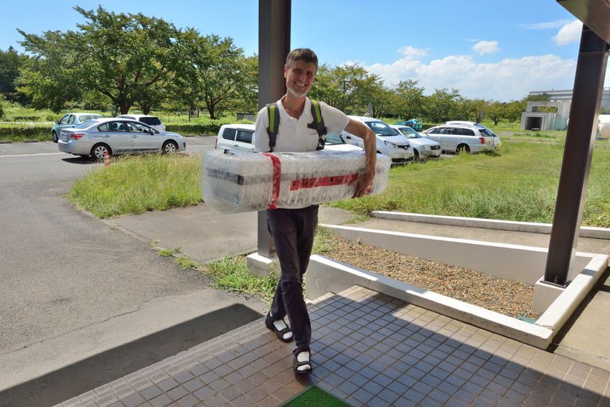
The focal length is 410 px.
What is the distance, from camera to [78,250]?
5.93m

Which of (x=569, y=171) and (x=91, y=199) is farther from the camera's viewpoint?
(x=91, y=199)

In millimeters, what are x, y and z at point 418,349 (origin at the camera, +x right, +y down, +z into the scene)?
(844, 1088, 3094)

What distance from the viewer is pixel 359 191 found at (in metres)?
2.94

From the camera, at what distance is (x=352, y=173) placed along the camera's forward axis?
9.39 feet

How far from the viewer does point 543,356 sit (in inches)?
118

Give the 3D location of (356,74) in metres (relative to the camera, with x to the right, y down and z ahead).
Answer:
(4.50, -11.34, 36.38)

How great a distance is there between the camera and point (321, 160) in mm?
2627

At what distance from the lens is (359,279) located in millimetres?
4160

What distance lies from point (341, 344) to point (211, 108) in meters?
38.2

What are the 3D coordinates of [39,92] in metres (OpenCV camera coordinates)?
(-19.28, -8.03, 30.12)

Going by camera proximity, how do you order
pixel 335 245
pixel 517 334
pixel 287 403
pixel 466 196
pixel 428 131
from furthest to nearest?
pixel 428 131, pixel 466 196, pixel 335 245, pixel 517 334, pixel 287 403

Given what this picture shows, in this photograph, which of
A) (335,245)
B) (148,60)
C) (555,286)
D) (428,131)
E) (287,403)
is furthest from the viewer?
(148,60)

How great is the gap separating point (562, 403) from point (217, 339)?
234 cm

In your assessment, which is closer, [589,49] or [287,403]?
[287,403]

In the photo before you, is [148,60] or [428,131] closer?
[428,131]

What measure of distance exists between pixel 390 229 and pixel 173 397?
488 centimetres

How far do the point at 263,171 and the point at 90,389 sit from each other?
2.10 m

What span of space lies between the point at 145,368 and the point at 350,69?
118ft

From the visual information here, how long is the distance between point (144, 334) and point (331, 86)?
3379 cm

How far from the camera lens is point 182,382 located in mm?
2668

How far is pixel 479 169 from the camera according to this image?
14.7 m

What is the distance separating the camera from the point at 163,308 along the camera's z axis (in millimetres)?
4297
